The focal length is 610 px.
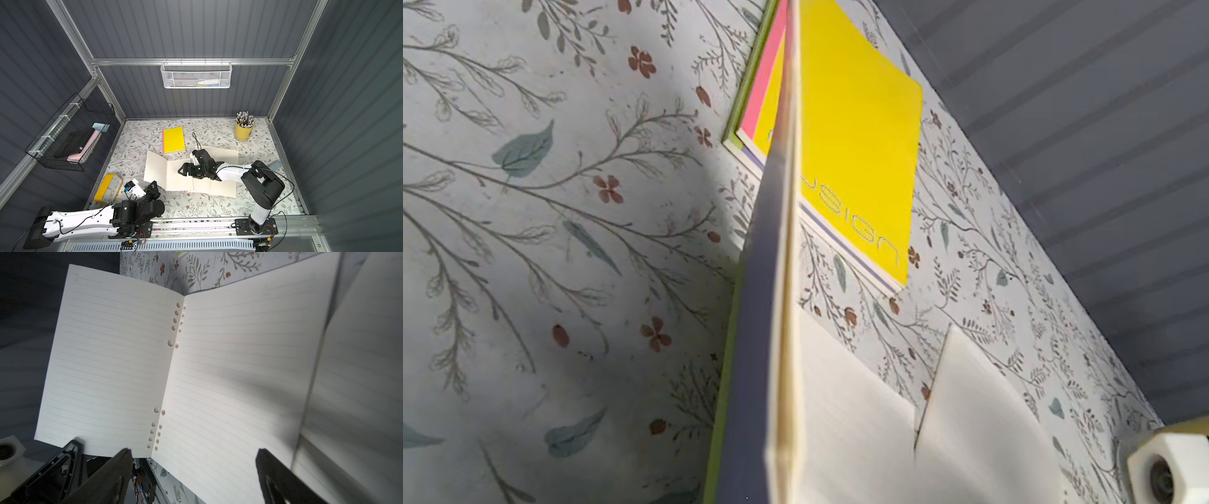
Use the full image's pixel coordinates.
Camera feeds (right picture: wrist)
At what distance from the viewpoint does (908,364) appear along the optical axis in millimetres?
392

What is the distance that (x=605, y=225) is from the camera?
0.831 ft

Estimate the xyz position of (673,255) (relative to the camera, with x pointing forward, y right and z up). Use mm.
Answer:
(275, -61, -2)

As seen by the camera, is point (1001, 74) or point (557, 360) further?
point (1001, 74)

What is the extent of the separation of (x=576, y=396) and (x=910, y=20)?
54.0 centimetres

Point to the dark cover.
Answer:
(747, 393)

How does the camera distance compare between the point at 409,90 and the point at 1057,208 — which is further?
the point at 1057,208

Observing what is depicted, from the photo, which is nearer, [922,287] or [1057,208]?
[922,287]

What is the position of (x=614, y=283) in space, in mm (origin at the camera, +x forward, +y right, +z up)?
(245, -78, -12)

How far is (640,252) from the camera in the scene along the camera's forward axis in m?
0.262

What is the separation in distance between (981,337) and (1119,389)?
13.01 inches

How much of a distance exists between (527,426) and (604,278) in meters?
0.064

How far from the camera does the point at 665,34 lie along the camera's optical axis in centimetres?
33.3

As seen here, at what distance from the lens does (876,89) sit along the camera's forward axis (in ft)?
1.574

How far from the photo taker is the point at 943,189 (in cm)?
54.8

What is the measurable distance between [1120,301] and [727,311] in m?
0.649

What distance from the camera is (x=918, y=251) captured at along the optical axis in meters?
0.467

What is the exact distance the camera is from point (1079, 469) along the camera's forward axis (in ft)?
1.765
